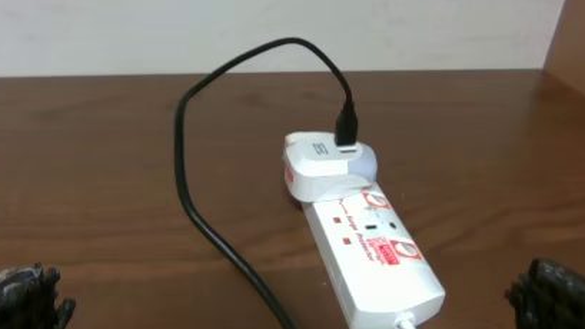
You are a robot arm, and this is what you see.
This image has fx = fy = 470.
Prompt: From the camera, how far is the spot at (329, 96) (inches)?
Response: 22.6

Prompt: From the camera, how far is the spot at (315, 126) (inches)?
Response: 19.9

Prompt: From the camera, how far is the spot at (225, 27) (inches)?
Response: 22.7

Prompt: From the camera, how far is the spot at (313, 10) (inches)?
Response: 23.4

Prompt: From the camera, how far is the spot at (376, 52) (inches)?
Response: 25.4

Prompt: From the camera, how far is the spot at (541, 172) (inches)?
Response: 18.5

Prompt: Along the viewing direction, how far away is the spot at (243, 126) (inches)?
Response: 19.4

